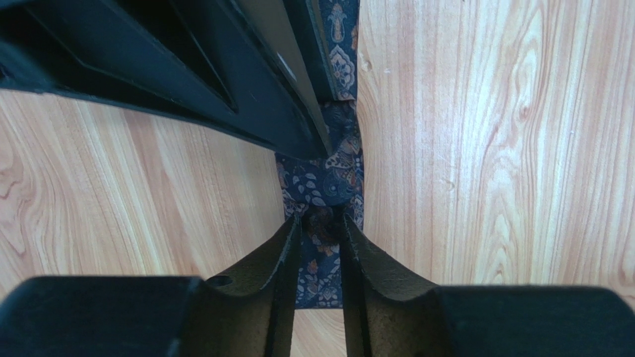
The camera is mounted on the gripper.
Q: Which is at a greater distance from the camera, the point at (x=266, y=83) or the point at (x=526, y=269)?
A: The point at (x=526, y=269)
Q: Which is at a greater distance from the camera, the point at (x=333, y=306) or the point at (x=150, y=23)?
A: The point at (x=333, y=306)
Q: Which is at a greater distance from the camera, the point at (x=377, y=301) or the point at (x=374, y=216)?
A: The point at (x=374, y=216)
